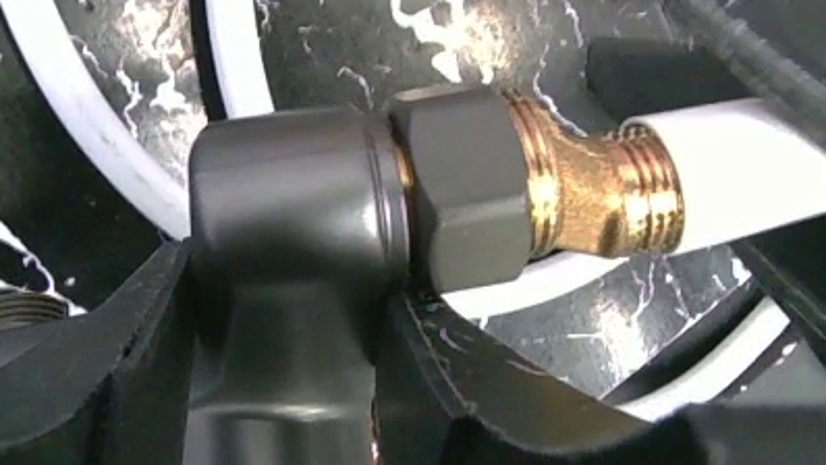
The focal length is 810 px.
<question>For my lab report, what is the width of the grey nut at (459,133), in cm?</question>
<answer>1.5</answer>
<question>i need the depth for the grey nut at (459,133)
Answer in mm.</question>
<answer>107</answer>
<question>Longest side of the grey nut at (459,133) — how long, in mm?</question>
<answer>27</answer>
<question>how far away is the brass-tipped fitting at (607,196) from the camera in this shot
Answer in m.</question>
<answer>0.115</answer>
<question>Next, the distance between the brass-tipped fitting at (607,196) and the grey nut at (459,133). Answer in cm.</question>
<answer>2.6</answer>
